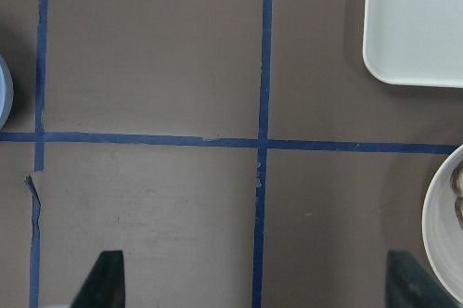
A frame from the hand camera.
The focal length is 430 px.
### distance left right from fingers to the plate located at x=450, y=254 in centimeters? Roughly is fine.
right: 23

### find the forward offset of the plate located at x=450, y=254 from the fingertips along the approach axis
I need it in centimeters. Roughly is fine.
28

